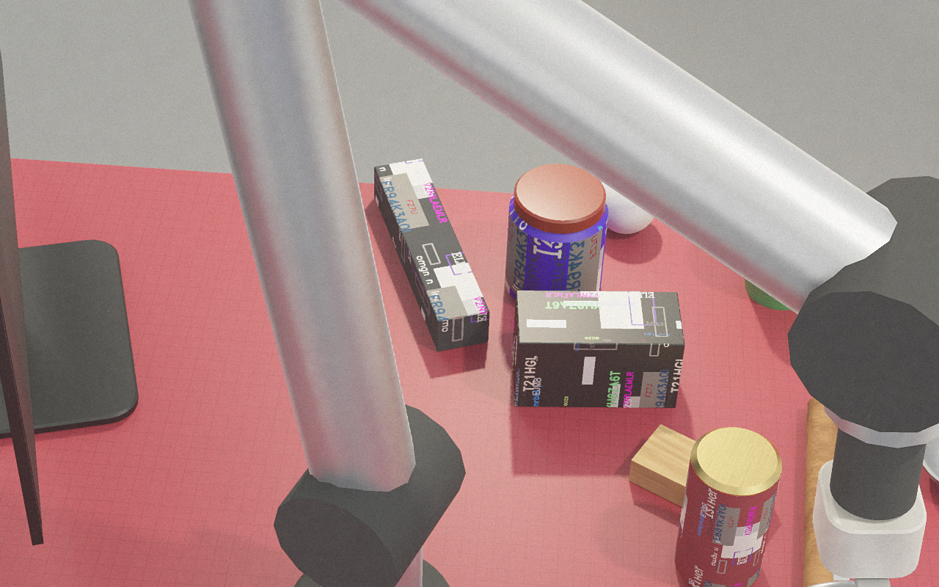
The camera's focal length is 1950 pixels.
1. Let me know the depth of pixel (689,103). (Unit: feet) Tell me briefly.
That's 3.3 ft.
2. Let me know the depth of pixel (356,139). (Unit: feet) Tell me briefly.
That's 9.5 ft.
3. Let me know the depth of pixel (823,571). (Unit: feet) Tell me briefly.
That's 4.8 ft.
